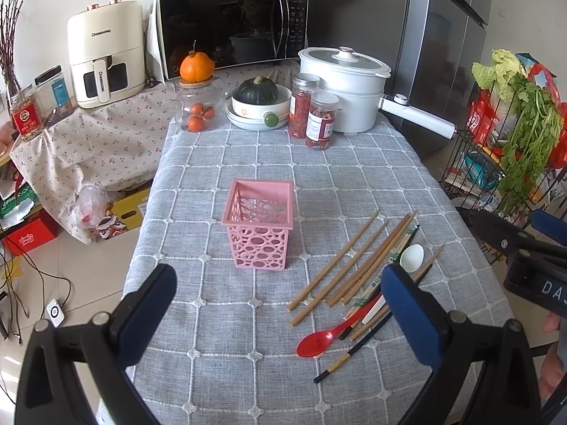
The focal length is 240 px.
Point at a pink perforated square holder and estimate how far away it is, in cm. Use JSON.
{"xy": [258, 210], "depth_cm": 33.9}
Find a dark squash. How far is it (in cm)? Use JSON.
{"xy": [260, 90], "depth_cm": 53.8}
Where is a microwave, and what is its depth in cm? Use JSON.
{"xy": [234, 22], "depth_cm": 53.5}
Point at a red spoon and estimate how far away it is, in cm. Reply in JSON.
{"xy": [320, 340], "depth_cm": 25.0}
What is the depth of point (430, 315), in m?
0.07
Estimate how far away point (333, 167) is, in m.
0.49
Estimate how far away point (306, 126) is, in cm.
54.1
